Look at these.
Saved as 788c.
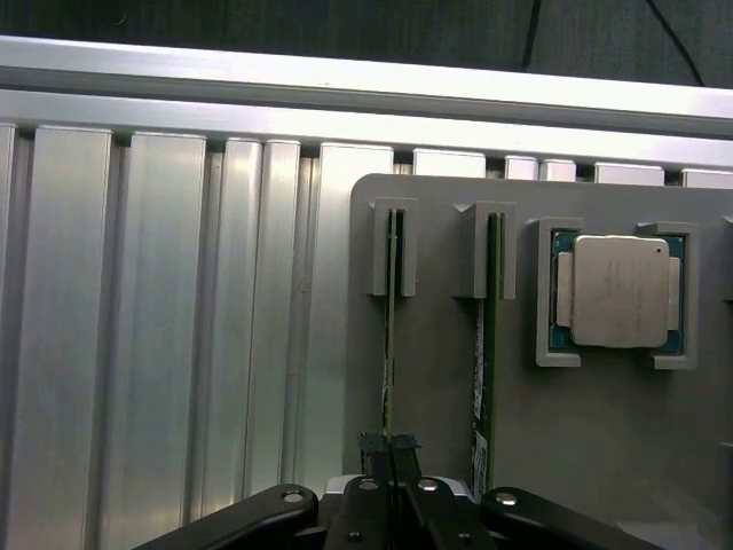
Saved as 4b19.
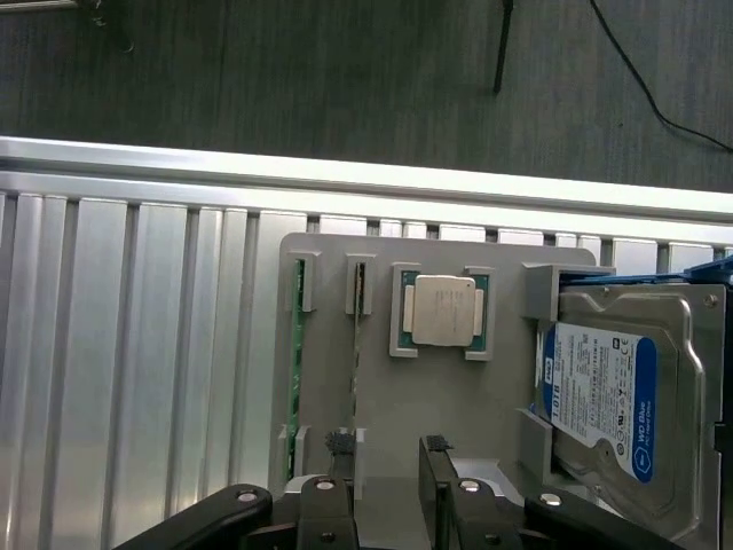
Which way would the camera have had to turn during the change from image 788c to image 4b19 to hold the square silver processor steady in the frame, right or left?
left
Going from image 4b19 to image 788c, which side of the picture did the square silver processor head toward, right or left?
right
